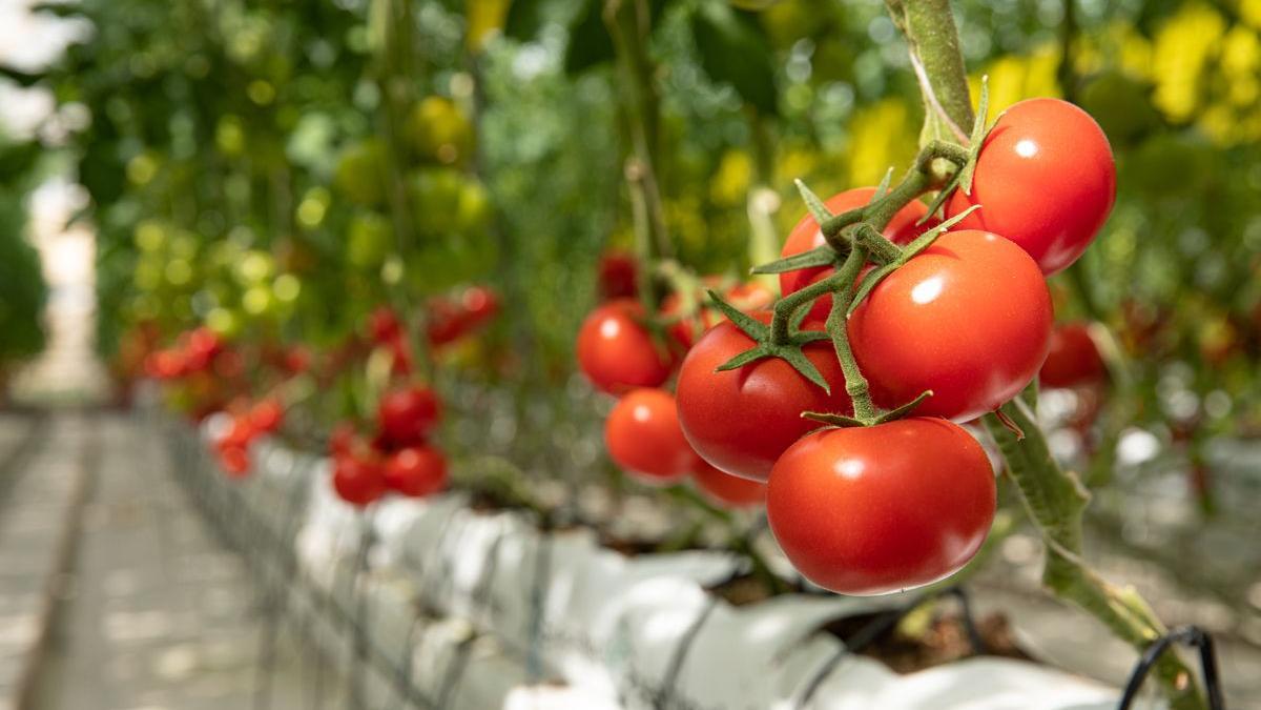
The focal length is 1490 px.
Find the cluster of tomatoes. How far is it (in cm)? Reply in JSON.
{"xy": [901, 357], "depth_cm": 44.7}
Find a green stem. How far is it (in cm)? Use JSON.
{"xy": [844, 337], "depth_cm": 45.1}
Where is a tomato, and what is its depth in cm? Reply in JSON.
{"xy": [881, 506], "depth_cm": 45.1}
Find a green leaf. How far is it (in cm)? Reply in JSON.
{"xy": [800, 261], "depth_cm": 46.8}
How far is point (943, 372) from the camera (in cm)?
44.3
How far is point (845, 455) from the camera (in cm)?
45.5
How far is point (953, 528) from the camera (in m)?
0.454
